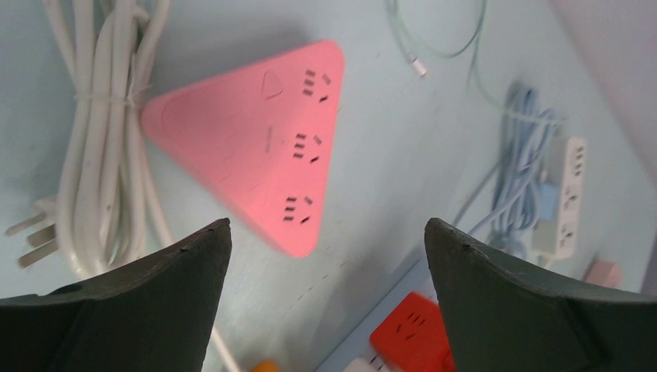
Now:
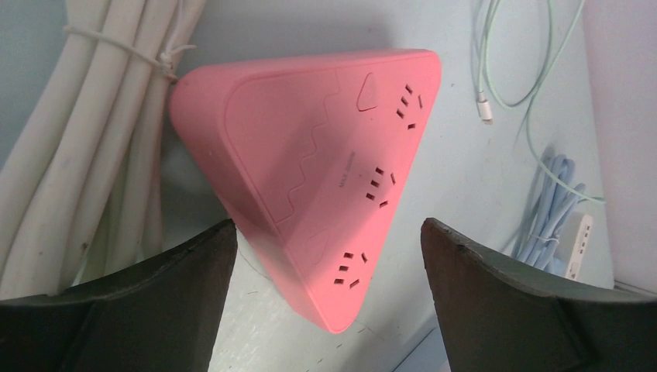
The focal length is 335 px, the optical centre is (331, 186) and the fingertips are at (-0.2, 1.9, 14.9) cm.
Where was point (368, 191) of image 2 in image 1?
[294, 152]
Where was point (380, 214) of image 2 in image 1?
[313, 167]
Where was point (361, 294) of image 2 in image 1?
[315, 227]
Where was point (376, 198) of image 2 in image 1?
[304, 156]
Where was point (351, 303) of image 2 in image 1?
[307, 235]
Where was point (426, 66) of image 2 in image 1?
[324, 51]
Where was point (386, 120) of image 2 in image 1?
[294, 99]
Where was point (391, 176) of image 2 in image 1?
[315, 138]
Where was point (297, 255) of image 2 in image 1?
[244, 202]
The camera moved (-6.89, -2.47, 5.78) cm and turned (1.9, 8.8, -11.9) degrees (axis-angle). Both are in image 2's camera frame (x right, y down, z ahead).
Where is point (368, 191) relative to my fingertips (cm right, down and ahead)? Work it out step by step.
Match in image 1: (294, 152)
Lens distortion: small
With the camera's turn undone = (294, 152) rotated by (-1.9, -8.8, 11.9) degrees = (248, 150)
Disparity in x = 248 − 368 = -120 px
Pixels from centre = 248 − 331 = -83 px
Depth = (focal length × move right − pixels from centre × move ahead) / disparity = (335 × (-6.89) − (-83) × 5.78) / (-120) = (-2308.15 − (-479.74)) / (-120) = -1828.41 / (-120) = 15.2 cm
Right of the camera = (x − centre x) × depth / focal length = (368 − 331) × 15.2 / 335 = 1.7 cm
Down from the camera = (y − centre y) × depth / focal length = (191 − 186) × 15.2 / 335 = 0.2 cm
Offset = (right, down, depth) − fingertips = (1.7, 0.2, 15.2) − (-0.2, 1.9, 14.9) = (1.9, -1.7, 0.3) cm
Between the fingers? maybe
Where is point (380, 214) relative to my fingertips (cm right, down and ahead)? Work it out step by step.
Match in image 1: (313, 167)
Lens distortion: small
With the camera's turn undone = (313, 167) rotated by (-1.9, -8.8, 11.9) degrees = (264, 169)
Disparity in x = 264 − 380 = -116 px
Pixels from centre = 264 − 331 = -67 px
Depth = (focal length × move right − pixels from centre × move ahead) / disparity = (335 × (-6.89) − (-67) × 5.78) / (-116) = (-2308.15 − (-387.26)) / (-116) = -1920.89 / (-116) = 16.6 cm
Right of the camera = (x − centre x) × depth / focal length = (380 − 331) × 16.6 / 335 = 2.4 cm
Down from the camera = (y − centre y) × depth / focal length = (214 − 186) × 16.6 / 335 = 1.4 cm
Offset = (right, down, depth) − fingertips = (2.4, 1.4, 16.6) − (-0.2, 1.9, 14.9) = (2.6, -0.5, 1.7) cm
Between the fingers? maybe
